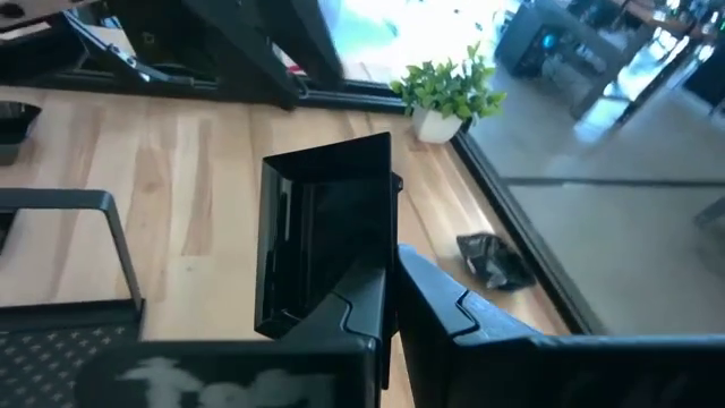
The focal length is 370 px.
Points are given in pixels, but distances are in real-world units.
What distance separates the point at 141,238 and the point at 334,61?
345 mm

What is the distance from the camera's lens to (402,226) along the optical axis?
497mm

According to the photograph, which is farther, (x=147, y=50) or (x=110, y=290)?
(x=110, y=290)

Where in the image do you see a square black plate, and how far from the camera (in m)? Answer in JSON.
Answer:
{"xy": [329, 227], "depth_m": 0.134}

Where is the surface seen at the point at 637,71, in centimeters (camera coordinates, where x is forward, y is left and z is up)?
(344.9, -261.7, 124.6)

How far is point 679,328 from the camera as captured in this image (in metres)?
1.72

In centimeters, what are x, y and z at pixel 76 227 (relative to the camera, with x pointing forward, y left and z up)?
(37.0, 28.9, -2.4)

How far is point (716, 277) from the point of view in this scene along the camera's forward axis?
6.823 feet

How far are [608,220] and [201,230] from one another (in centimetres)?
243.6

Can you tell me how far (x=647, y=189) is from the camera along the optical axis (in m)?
2.58

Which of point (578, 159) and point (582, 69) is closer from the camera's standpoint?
point (578, 159)

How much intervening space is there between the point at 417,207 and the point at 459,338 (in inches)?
18.67

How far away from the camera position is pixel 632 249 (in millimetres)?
2054

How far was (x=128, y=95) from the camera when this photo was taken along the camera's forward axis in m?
0.53

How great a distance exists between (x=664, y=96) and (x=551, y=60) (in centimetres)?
164.5

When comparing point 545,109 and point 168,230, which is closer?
point 168,230

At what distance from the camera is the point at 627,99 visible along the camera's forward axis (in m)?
3.32

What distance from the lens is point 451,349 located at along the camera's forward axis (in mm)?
62
